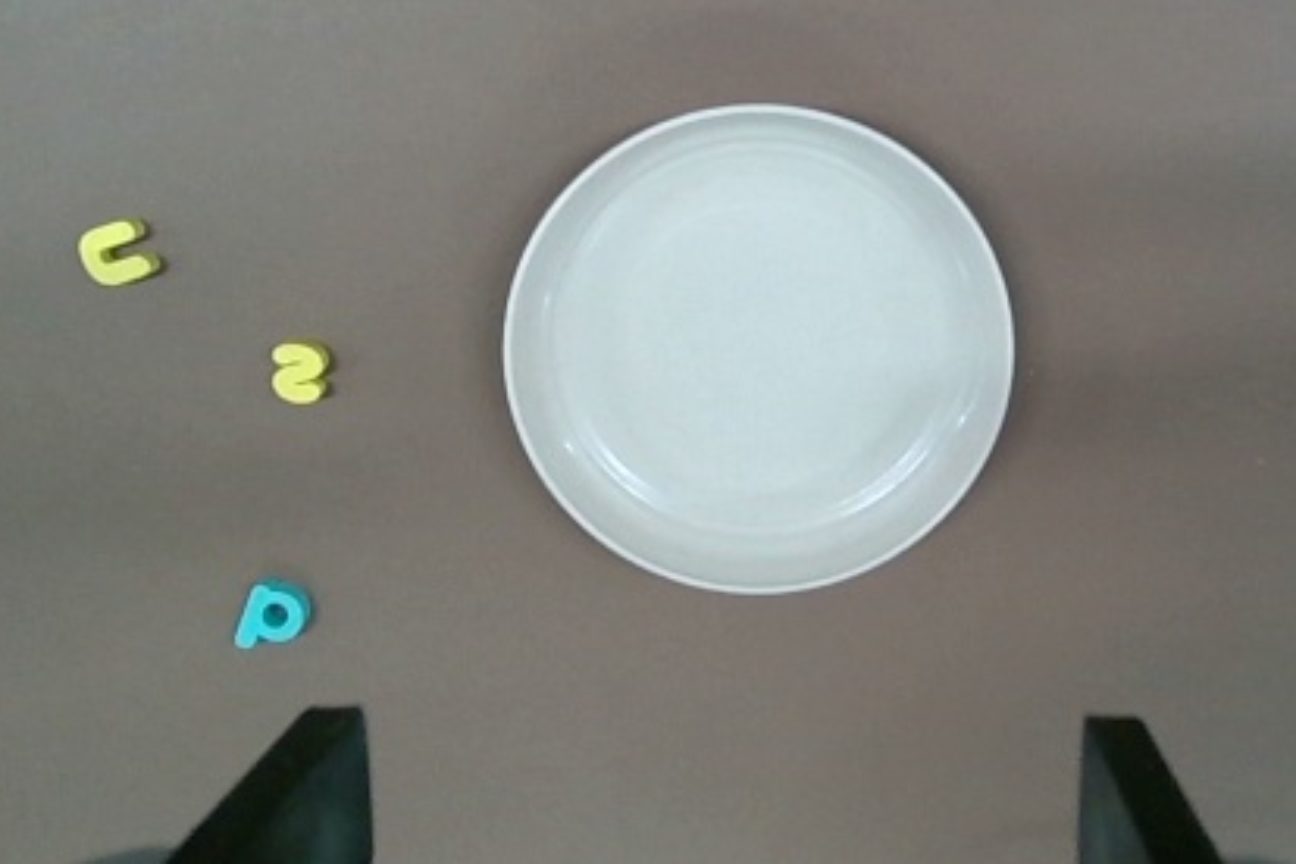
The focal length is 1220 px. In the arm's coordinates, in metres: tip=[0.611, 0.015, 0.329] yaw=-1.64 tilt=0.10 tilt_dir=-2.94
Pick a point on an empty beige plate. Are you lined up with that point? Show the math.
Empty beige plate: pixel (762, 345)
Where the gripper would land: (755, 275)
Gap right in the image ≈ 0.001 m
Gap up in the image ≈ -0.029 m
Image right, in the arm's axes = (cos(yaw), sin(yaw)) = (cos(-1.64), sin(-1.64)) = (-0.069, -0.998)
Image up, in the arm's axes = (-sin(yaw), cos(yaw)) = (0.998, -0.069)
Move = gap right · image right + gap up · image up = 0.001 · (-0.069, -0.998) + (-0.029) · (0.998, -0.069) = (-0.029, 0.001) m
Target = tip + move = (0.611, 0.015) + (-0.029, 0.001) = (0.582, 0.016) m
Distance to move = √((-0.029)² + 0.001²) = 0.029 m
Lined up (within 0.02 m)? 0.029 ≥ 0.02, so no
